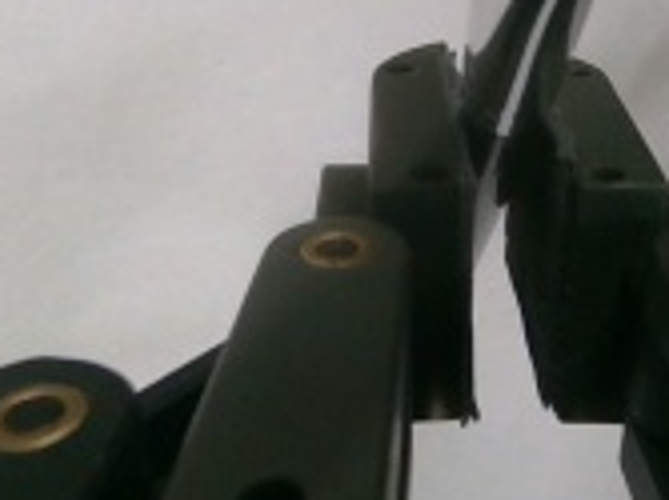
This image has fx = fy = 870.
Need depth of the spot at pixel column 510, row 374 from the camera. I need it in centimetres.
21.5 centimetres from the camera.
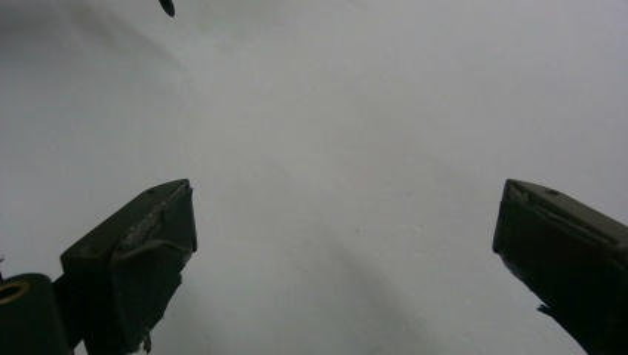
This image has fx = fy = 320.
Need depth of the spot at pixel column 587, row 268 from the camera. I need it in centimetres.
6.5 centimetres from the camera.
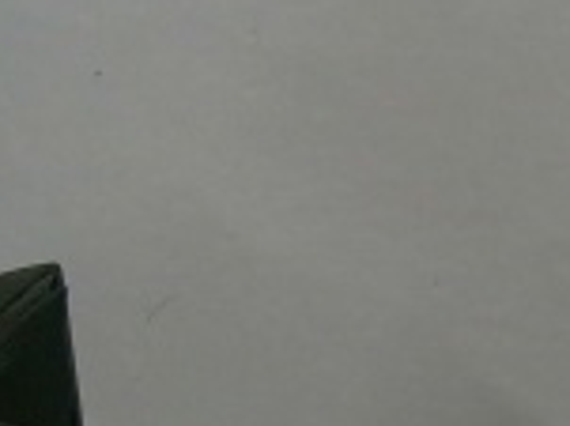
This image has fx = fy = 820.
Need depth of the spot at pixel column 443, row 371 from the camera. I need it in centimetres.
14.4 centimetres from the camera.
